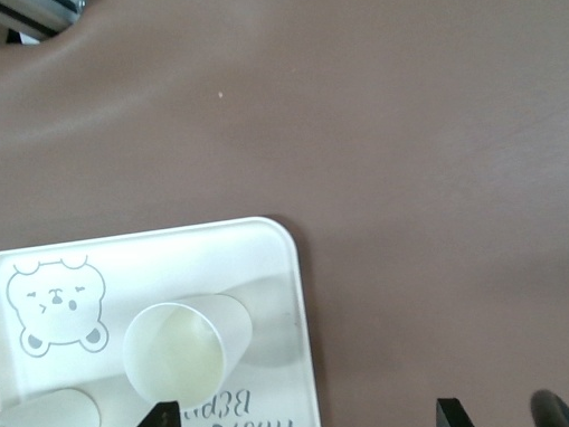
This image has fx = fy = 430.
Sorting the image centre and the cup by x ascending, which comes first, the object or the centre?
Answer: The object
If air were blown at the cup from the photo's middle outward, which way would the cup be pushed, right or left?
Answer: Left
